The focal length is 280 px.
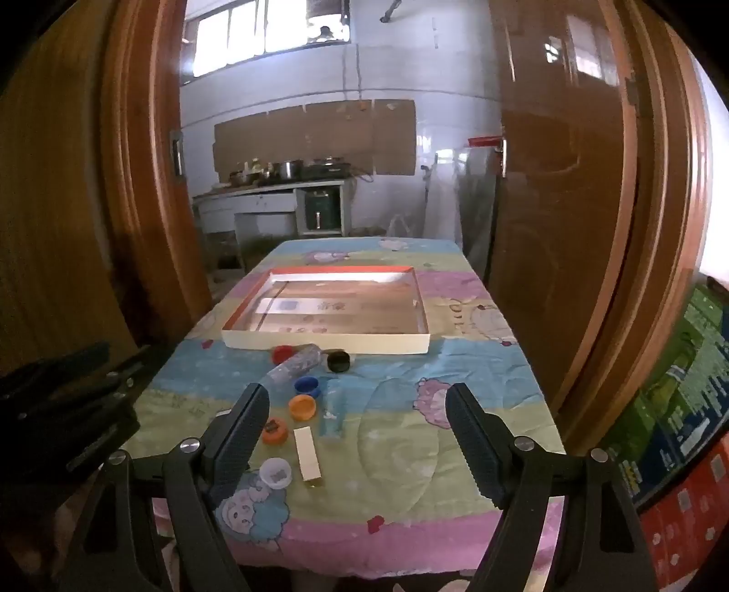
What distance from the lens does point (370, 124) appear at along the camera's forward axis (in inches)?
75.18

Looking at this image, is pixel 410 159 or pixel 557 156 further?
pixel 410 159

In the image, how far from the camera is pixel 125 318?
31.0cm

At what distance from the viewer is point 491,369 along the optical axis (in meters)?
0.34

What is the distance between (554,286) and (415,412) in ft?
2.10

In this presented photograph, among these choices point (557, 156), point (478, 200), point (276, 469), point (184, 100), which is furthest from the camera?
point (184, 100)

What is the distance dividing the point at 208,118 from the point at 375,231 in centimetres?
197.1

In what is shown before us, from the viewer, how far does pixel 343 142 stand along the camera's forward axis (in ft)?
6.58

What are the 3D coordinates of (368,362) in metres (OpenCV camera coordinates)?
(0.012, 0.067, 0.366)

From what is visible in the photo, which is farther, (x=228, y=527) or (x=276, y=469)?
(x=276, y=469)

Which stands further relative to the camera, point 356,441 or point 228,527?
point 356,441

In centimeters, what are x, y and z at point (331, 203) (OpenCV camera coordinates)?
(-19.8, -77.3, 190.1)

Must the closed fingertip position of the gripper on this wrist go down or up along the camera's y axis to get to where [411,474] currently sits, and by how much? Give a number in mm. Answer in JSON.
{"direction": "down", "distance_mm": 115}

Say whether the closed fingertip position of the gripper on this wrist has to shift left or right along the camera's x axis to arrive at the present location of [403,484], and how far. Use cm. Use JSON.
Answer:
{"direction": "right", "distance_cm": 3.9}

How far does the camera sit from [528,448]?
0.216 feet

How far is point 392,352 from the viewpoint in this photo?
377 millimetres

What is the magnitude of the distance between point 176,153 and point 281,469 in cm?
49.9

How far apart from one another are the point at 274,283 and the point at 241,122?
7.515 ft

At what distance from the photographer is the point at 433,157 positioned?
200.4 centimetres

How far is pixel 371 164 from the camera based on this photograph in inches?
81.88

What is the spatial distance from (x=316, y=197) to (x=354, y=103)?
0.91 meters

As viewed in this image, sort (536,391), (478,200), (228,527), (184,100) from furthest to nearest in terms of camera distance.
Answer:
(184,100), (478,200), (536,391), (228,527)

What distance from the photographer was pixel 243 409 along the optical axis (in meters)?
0.09

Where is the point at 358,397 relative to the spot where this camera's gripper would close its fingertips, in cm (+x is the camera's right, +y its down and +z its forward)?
(-0.2, 6.2, 18.7)

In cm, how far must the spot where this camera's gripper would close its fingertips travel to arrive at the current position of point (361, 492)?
15.1

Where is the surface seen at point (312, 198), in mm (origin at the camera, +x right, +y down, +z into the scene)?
(-336, -814, 1890)

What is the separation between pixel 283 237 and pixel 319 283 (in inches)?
71.77
